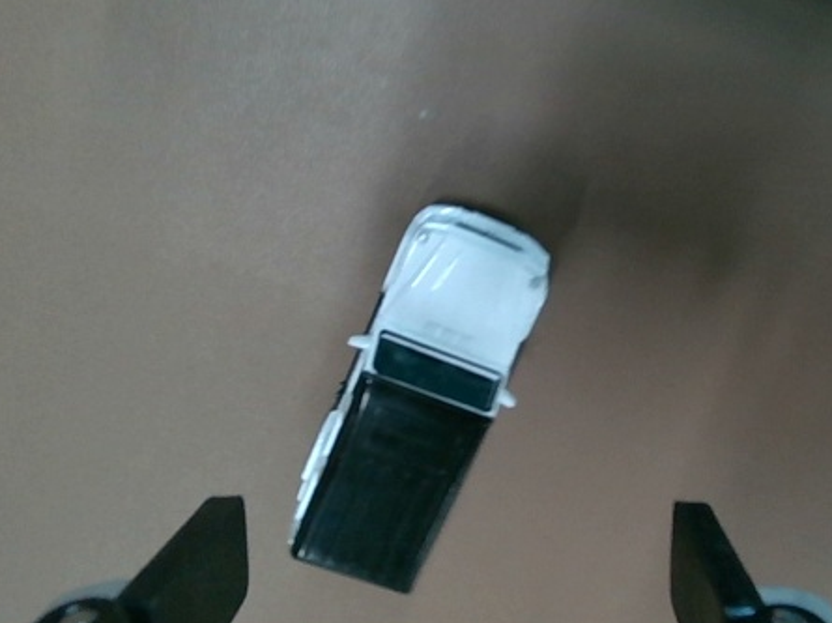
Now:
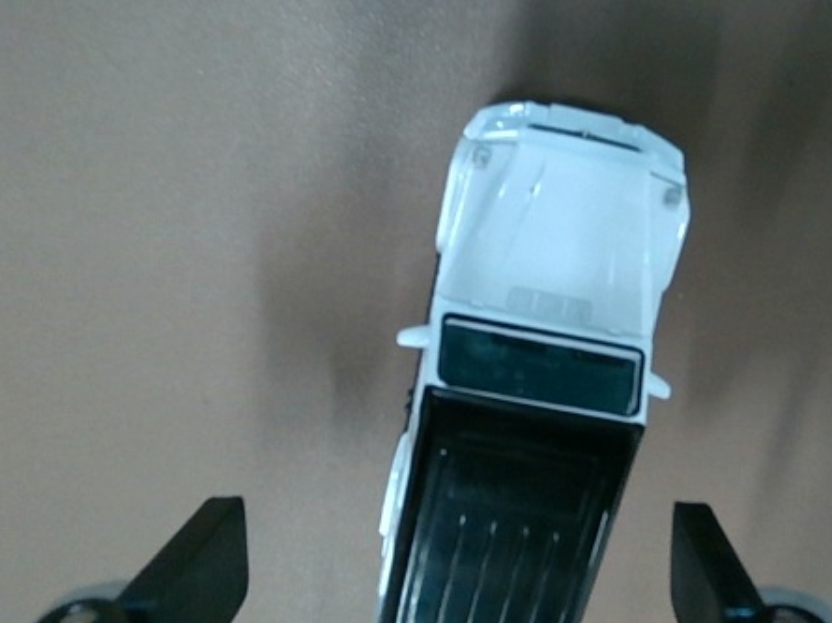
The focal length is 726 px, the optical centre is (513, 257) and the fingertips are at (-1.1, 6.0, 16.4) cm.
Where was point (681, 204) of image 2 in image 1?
[540, 287]
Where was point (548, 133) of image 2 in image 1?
[467, 231]
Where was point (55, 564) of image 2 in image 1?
[36, 474]
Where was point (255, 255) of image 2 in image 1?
[252, 269]
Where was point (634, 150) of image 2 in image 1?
[518, 250]
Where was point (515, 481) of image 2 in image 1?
[407, 442]
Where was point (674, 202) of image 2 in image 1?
[535, 286]
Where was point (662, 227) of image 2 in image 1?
[525, 300]
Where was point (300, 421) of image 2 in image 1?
[255, 392]
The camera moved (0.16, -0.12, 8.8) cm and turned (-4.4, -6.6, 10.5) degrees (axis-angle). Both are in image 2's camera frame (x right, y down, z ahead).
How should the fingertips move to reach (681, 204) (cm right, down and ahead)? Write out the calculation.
Same point in image 1: (540, 287)
Lens distortion: small
Without the rotation = (540, 287) rotated by (4.4, 6.6, -10.5) degrees = (624, 218)
Parallax in x = 624 - 681 = -57 px
Pixels from centre = 624 - 513 = 111 px
Depth = (focal length * move right - pixels from centre * move ahead) / parallax = (726 * 0.16 - 111 * 8.8) / (-57) = (116.16 - 976.8) / (-57) = -860.64 / (-57) = 15.1 cm
Right of the camera = (x - centre x) * depth / focal length = (681 - 513) * 15.1 / 726 = 3.5 cm
Down from the camera = (y - centre y) * depth / focal length = (204 - 257) * 15.1 / 726 = -1.1 cm
From the fingertips = (right, down, depth) - fingertips = (3.5, -1.1, 15.1) - (-1.1, 6.0, 16.4) = (4.6, -7.1, -1.3) cm
Between the fingers? no
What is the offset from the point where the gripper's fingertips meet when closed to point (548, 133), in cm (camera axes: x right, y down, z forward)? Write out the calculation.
Same point in image 1: (467, 231)
Lens distortion: small
Without the rotation = (467, 231) rotated by (4.4, 6.6, -10.5) degrees = (541, 176)
Parallax in y = 176 - 133 = 43 px
Pixels from centre = 176 - 257 = -81 px
Depth = (focal length * move down - pixels from centre * move ahead) / parallax = (726 * (-0.12) - (-81) * 8.8) / 43 = (-87.12 - (-712.8)) / 43 = 625.68 / 43 = 14.6 cm
Right of the camera = (x - centre x) * depth / focal length = (548 - 513) * 14.6 / 726 = 0.7 cm
Down from the camera = (y - centre y) * depth / focal length = (133 - 257) * 14.6 / 726 = -2.5 cm
From the fingertips = (right, down, depth) - fingertips = (0.7, -2.5, 14.6) - (-1.1, 6.0, 16.4) = (1.8, -8.5, -1.8) cm
Between the fingers? no
